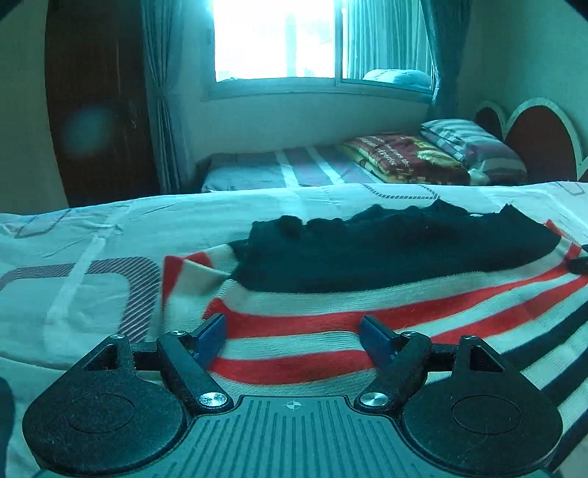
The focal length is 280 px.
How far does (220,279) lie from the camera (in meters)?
0.178

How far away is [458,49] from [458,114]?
0.534m

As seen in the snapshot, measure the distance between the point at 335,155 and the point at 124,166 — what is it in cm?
137.1

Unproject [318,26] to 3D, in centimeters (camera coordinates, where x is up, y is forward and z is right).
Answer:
(153.4, 136.9, 16.4)

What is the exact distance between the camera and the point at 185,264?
180 millimetres

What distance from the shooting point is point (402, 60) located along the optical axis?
242.9 centimetres

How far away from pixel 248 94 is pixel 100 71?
40.73 inches

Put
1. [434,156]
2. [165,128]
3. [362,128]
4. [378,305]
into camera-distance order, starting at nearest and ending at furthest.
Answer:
[378,305] < [434,156] < [165,128] < [362,128]

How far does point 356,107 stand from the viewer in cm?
160.2

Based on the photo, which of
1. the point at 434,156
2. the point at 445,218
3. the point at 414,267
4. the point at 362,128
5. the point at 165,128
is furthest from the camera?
the point at 362,128

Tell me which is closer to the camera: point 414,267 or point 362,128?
point 414,267

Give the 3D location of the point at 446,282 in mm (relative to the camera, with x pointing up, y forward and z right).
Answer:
(-19, 176, 109)

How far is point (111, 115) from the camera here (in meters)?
1.319

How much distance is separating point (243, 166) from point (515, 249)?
1352 millimetres

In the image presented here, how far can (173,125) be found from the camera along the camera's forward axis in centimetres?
135.7

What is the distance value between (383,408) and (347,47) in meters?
3.346

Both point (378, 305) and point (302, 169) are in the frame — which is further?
point (302, 169)

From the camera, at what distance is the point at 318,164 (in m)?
1.389

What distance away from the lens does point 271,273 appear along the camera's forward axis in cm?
18.7

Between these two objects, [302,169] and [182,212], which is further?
[302,169]

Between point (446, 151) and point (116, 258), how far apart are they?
1649 mm

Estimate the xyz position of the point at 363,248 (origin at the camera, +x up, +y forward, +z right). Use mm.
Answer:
(6, 222, 56)

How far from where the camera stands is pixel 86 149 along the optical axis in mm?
1387
